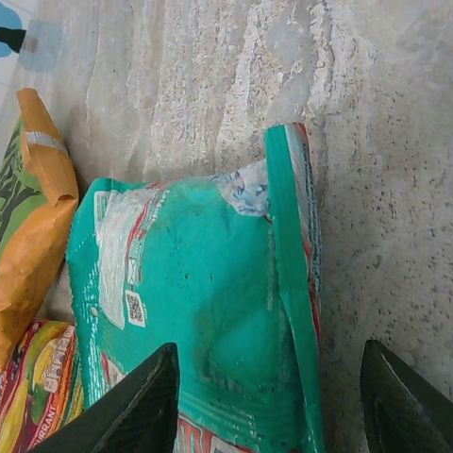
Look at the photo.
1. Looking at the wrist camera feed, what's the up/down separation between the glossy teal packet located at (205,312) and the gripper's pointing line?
Up 0.9cm
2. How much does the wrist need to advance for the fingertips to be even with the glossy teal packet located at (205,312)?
0.8cm
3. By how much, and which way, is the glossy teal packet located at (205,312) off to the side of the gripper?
Left 1.8cm
